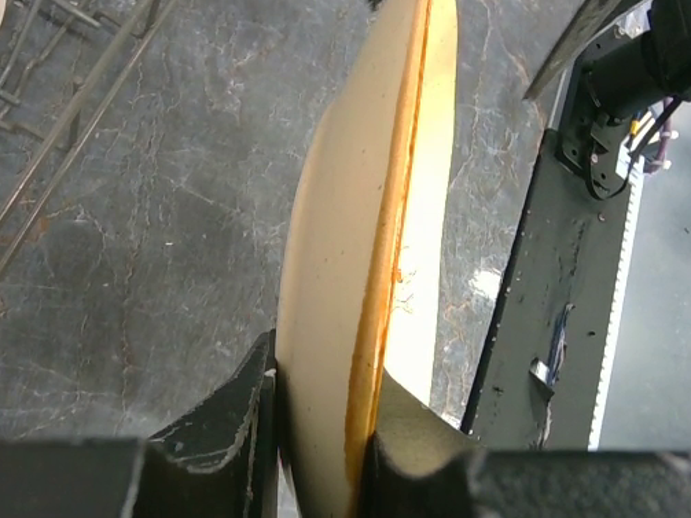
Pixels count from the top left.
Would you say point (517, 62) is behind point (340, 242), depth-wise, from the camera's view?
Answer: Yes.
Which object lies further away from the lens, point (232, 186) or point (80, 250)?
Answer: Point (232, 186).
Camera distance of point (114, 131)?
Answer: 308 millimeters.
